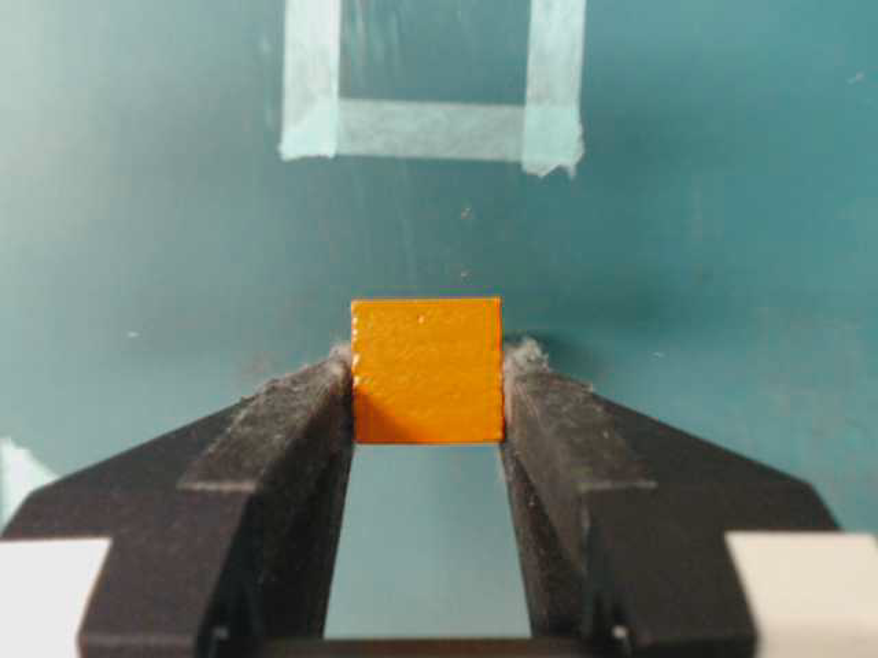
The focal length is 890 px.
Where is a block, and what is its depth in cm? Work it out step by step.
Position in the image: (428, 355)
Edge pixels: (353, 372), (501, 370)
Apparent span = √((501 − 353)² + (372 − 370)²) = 148 px
Physical span ≈ 2.5 cm
Distance from the camera = focal length × physical span / apparent span = 890 × 2.5 / 148 = 15.0 cm
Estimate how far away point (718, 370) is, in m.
0.20
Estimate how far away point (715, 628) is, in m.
0.07
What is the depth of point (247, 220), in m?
0.19
